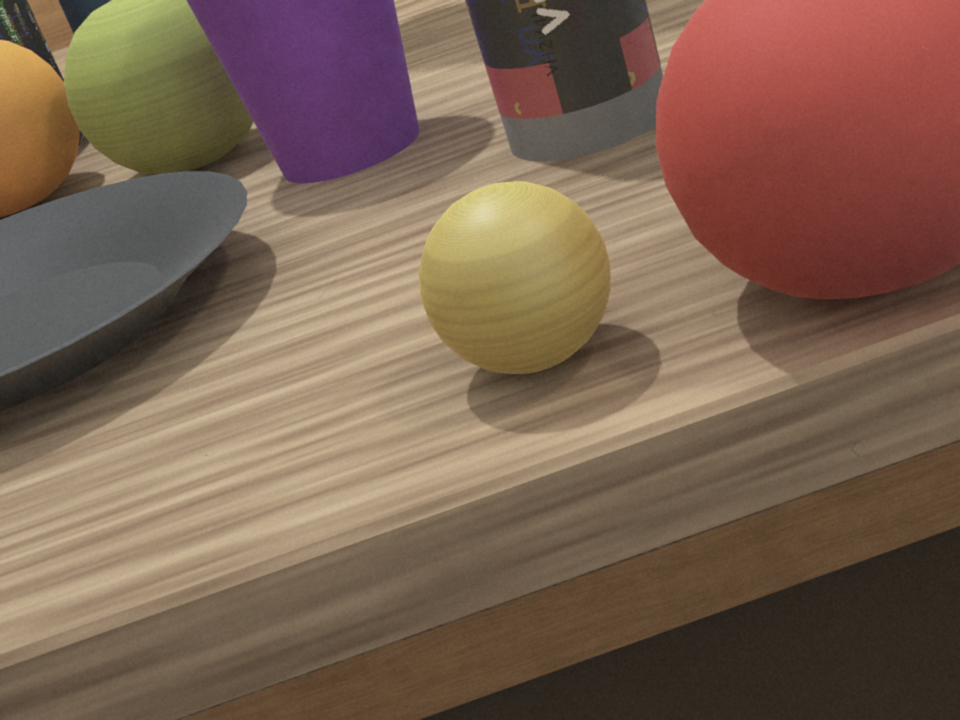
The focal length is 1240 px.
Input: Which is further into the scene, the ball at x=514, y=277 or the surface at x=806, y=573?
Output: surface at x=806, y=573
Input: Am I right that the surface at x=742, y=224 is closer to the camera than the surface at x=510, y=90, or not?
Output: yes
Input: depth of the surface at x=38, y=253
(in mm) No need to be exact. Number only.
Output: 451
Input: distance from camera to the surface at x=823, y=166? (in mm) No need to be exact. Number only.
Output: 228
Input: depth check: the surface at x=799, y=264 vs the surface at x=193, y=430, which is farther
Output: surface at x=193, y=430
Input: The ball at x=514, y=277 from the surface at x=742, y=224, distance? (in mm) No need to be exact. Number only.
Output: 47
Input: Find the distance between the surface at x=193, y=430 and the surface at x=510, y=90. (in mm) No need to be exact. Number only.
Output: 160
